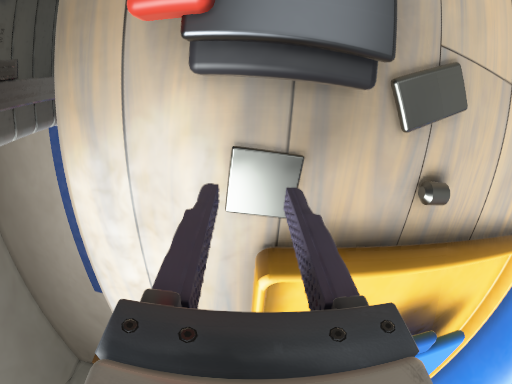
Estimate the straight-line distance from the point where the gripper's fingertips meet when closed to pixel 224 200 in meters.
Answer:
0.054

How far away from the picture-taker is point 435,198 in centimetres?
19.4

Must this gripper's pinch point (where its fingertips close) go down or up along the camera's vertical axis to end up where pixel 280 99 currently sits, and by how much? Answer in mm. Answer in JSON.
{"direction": "up", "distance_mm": 75}

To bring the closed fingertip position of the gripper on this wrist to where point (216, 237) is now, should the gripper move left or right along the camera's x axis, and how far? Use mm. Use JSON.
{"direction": "left", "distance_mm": 35}

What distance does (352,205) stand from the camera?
0.725 feet

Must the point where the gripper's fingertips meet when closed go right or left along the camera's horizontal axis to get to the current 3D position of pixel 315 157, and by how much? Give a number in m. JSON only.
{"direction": "right", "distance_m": 0.053}

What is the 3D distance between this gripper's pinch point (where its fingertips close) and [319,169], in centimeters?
7.2

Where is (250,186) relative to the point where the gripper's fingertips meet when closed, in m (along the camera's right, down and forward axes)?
(-0.002, -0.008, 0.037)

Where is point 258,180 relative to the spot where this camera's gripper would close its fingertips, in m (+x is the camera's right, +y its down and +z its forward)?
(0.005, -0.013, 0.035)

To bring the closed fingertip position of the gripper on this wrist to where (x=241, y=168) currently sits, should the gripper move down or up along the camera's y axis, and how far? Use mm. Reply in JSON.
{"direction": "up", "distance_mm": 22}

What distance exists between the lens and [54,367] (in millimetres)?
1443

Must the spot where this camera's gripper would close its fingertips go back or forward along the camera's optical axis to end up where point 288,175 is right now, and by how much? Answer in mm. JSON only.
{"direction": "forward", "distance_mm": 34}

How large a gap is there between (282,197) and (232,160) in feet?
0.174

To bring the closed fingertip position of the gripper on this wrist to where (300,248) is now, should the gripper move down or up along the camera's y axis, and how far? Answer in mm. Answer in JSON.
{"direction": "down", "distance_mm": 24}

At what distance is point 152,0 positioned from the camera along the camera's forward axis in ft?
0.304

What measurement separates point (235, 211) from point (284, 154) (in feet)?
0.214

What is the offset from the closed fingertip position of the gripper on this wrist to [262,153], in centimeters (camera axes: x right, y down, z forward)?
(0.8, -3.4, 2.6)

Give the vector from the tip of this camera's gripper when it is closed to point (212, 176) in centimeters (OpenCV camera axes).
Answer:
(-3.4, -1.6, 3.8)

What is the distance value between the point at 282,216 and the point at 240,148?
71 mm

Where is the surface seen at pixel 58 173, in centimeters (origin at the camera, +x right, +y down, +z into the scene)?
(-101.6, -9.5, 98.3)
